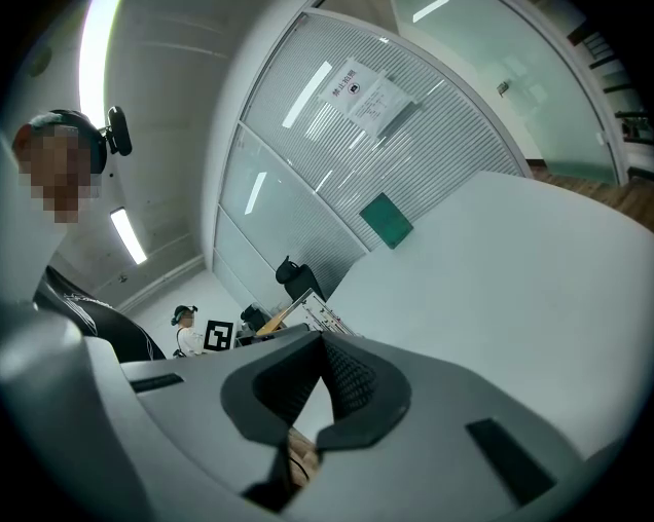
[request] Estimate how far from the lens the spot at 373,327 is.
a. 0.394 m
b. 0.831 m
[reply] a
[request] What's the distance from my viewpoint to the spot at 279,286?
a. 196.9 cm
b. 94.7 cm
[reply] a
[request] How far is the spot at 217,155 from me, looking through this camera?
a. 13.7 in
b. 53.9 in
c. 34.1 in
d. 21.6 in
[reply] b
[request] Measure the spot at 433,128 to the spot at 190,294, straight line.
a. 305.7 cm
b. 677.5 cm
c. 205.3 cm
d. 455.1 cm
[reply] d
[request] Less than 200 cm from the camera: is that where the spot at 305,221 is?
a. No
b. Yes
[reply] b
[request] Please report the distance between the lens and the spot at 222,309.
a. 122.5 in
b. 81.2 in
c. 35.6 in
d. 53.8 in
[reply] a
